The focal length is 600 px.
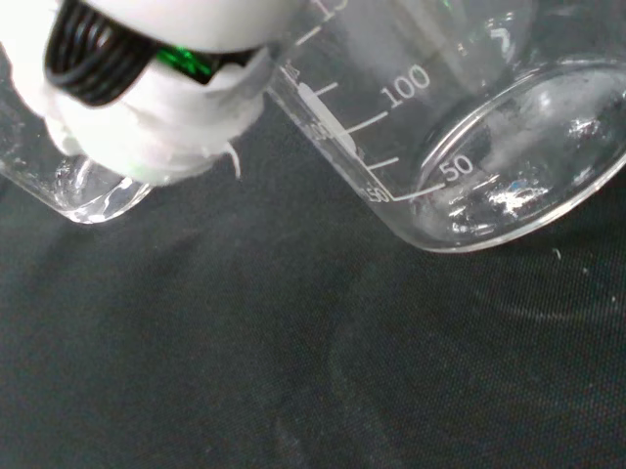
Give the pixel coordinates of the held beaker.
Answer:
(460, 117)

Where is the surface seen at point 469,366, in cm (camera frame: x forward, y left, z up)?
(12.4, -3.2, -2.7)

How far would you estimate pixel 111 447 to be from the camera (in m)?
0.17

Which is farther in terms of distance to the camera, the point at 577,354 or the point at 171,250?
the point at 171,250

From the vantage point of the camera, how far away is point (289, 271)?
0.551 feet

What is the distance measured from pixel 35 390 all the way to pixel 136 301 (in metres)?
0.04

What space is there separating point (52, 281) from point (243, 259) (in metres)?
0.09

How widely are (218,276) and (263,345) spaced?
0.03 metres

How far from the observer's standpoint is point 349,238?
0.16 m

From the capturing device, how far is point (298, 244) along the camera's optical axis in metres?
0.17

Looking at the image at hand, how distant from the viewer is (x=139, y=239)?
216 millimetres

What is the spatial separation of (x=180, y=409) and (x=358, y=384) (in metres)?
0.05

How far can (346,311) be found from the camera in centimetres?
14.9

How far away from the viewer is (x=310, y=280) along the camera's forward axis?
0.529 ft

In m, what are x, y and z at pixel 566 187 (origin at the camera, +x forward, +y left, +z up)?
(0.133, -0.055, 0.011)

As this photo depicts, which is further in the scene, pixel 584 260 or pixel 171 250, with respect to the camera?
pixel 171 250

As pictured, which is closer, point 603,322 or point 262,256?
point 603,322

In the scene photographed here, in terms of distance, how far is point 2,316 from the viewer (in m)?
0.24
